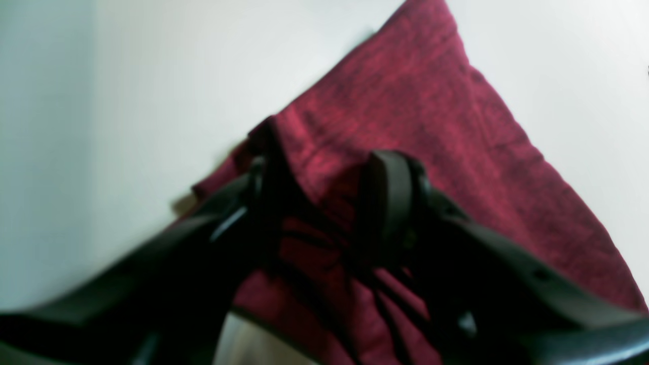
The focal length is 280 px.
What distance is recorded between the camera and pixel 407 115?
14.9cm

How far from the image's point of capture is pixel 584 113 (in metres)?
0.196

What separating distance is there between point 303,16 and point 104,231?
0.125m

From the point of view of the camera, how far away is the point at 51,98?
0.320 ft

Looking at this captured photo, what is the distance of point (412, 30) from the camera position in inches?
6.08

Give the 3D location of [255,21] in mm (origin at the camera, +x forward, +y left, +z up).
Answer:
(126, 34, 75)

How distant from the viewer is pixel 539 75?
0.188 m

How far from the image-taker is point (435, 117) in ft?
0.503

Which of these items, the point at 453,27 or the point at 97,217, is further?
the point at 453,27

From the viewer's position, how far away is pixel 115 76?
105mm

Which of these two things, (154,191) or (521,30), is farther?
(521,30)

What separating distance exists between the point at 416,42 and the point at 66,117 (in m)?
0.164

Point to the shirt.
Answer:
(431, 126)

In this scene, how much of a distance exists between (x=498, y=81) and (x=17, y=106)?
0.774ft

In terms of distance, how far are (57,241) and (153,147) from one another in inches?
1.72

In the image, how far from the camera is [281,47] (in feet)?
0.422

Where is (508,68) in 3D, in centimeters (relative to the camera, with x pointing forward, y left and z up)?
(18.1, -11.8, 7.8)
